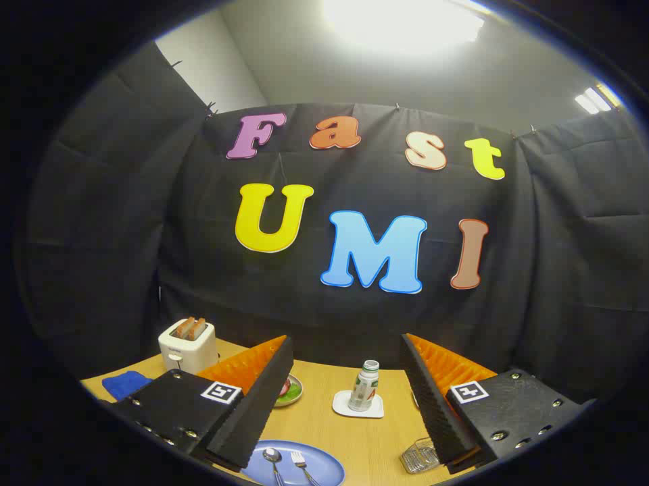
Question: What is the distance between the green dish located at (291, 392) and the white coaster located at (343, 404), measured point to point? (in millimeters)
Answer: 147 millimeters

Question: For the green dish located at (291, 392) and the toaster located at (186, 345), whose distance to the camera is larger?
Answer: the green dish

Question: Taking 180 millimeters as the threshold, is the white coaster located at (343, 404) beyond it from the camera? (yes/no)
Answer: yes

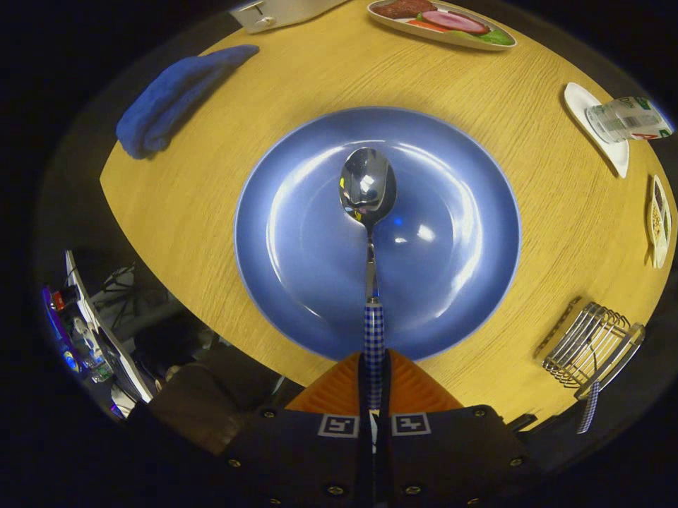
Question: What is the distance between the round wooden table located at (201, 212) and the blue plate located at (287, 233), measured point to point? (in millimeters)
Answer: 105 millimeters

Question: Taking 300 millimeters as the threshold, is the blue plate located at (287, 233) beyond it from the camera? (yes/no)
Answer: no

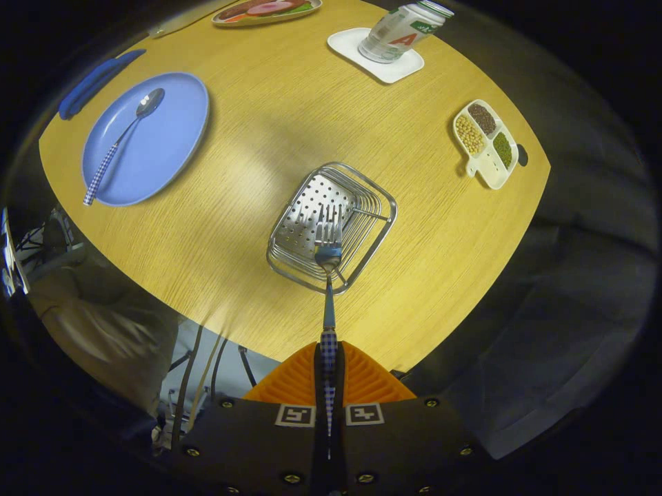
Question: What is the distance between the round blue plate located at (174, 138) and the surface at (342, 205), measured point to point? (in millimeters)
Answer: 234 millimeters

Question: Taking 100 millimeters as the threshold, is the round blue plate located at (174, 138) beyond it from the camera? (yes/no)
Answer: yes

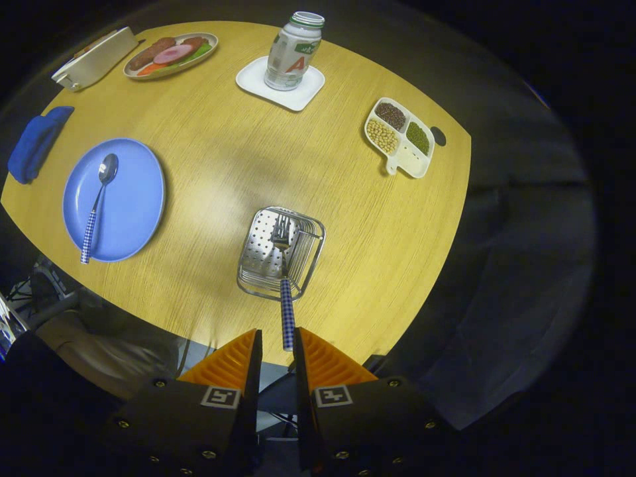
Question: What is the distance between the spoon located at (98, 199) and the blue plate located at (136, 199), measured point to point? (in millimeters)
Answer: 81 millimeters

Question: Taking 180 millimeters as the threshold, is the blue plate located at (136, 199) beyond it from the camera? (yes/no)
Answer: yes

